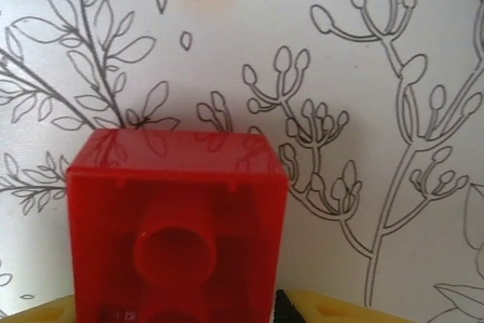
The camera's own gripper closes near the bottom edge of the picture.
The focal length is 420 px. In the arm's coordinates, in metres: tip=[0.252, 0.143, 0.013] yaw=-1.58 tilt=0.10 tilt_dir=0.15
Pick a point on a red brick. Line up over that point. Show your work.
Red brick: pixel (176, 260)
Spot straight below the gripper: (188, 311)
Offset right in the image ≈ -0.002 m
Offset up in the image ≈ 0.025 m
Image right, in the arm's axes = (cos(yaw), sin(yaw)) = (cos(-1.58), sin(-1.58)) = (-0.009, -1.000)
Image up, in the arm's axes = (-sin(yaw), cos(yaw)) = (1.000, -0.009)
Move = offset right × image right + offset up × image up = -0.002 × (-0.009, -1.000) + 0.025 × (1.000, -0.009) = (0.025, 0.002) m
Goal = tip + move = (0.252, 0.143) + (0.025, 0.002) = (0.277, 0.145) m
Length of the move = √(0.025² + 0.002²) = 0.025 m
Lined up already (within 0.02 m)? 0.025 ≥ 0.02, so no
